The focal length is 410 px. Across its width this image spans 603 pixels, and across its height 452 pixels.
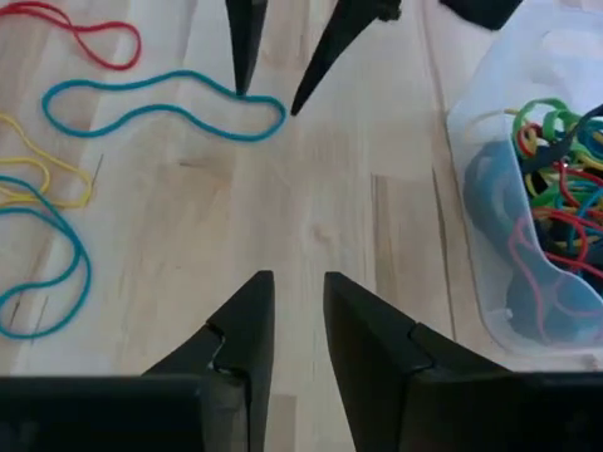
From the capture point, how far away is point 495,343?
238mm

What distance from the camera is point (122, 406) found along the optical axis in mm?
33

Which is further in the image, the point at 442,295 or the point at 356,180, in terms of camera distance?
the point at 356,180

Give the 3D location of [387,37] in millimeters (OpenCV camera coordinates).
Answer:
(68, -150, 329)

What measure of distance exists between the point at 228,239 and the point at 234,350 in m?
0.168

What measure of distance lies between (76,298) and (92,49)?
17.0 centimetres

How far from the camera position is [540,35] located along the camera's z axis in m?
0.372

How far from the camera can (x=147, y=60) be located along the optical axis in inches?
10.52

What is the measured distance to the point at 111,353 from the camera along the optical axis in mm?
189

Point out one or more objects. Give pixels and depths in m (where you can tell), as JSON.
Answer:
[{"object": "bin", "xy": [494, 188], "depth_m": 0.250}, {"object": "yellow band", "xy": [19, 158]}, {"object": "red band", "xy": [70, 28]}]

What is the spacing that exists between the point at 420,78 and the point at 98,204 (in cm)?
24.6

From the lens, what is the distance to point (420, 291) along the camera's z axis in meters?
0.241

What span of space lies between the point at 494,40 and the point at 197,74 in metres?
0.254

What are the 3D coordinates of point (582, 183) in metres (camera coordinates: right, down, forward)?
(0.161, -0.024, 0.247)

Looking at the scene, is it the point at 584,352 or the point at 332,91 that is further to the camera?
the point at 332,91

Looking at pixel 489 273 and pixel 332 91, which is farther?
pixel 332 91

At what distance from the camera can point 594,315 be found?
17.7 centimetres

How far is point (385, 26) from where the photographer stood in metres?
0.333
